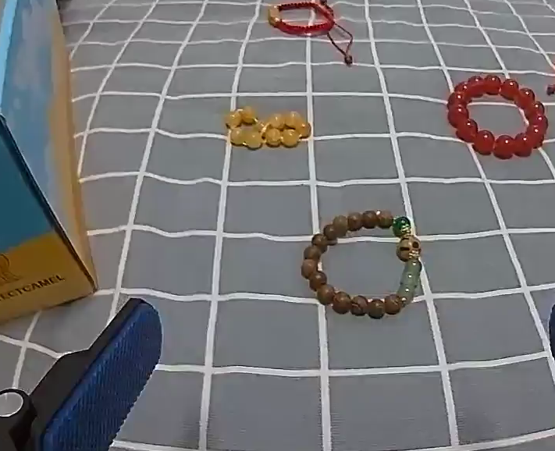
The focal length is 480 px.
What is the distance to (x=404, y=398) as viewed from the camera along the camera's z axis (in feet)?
0.59

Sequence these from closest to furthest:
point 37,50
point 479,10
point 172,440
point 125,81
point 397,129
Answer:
point 172,440 → point 37,50 → point 397,129 → point 125,81 → point 479,10

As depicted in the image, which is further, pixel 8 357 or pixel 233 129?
pixel 233 129

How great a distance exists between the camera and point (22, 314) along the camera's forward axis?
0.22 meters

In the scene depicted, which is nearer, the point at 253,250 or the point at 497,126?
the point at 253,250

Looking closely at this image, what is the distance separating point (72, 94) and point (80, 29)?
0.10 m

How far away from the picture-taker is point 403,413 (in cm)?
17.5

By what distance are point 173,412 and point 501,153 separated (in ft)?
0.75

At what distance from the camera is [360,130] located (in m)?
0.28

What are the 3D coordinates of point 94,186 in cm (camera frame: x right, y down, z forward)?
(-10.8, -2.1, 26.6)

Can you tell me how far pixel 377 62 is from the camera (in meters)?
0.32

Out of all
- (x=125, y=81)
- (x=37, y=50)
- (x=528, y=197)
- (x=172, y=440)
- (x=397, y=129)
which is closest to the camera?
(x=172, y=440)

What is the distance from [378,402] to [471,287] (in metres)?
0.07

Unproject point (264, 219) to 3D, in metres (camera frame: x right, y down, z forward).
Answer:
(-0.007, -0.003, 0.246)

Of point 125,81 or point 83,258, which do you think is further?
point 125,81

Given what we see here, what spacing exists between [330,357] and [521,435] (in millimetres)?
86

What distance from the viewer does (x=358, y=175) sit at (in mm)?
259

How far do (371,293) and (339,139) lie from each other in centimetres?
10.4

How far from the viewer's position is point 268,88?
30.9 centimetres

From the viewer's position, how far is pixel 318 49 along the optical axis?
33.5cm

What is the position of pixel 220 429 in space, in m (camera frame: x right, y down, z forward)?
(-0.025, 0.081, 0.179)

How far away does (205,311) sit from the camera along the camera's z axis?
0.21m

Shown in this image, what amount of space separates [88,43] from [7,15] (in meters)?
0.20
